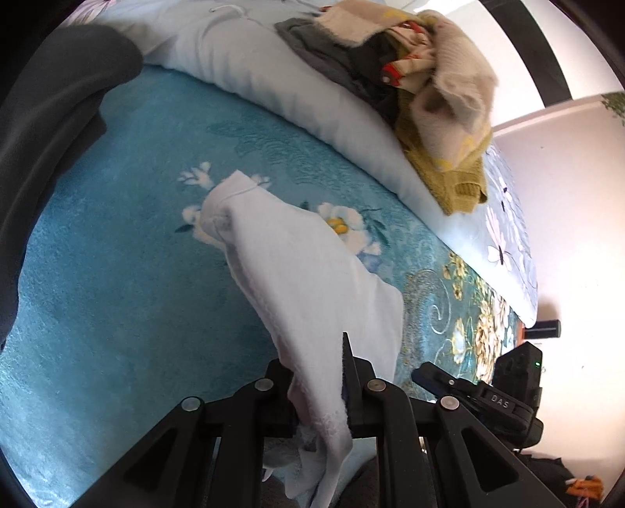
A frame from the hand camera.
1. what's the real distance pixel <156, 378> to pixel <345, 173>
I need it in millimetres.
That's roughly 310 mm.
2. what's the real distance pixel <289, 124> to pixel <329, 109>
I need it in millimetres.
That's roughly 54 mm.
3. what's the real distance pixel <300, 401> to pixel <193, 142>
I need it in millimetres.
That's roughly 250 mm.
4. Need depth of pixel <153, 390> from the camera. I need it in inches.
5.8 in.
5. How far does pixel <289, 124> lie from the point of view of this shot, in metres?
Somewhere near 0.264 m.
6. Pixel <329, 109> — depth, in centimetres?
25.4 cm from the camera.
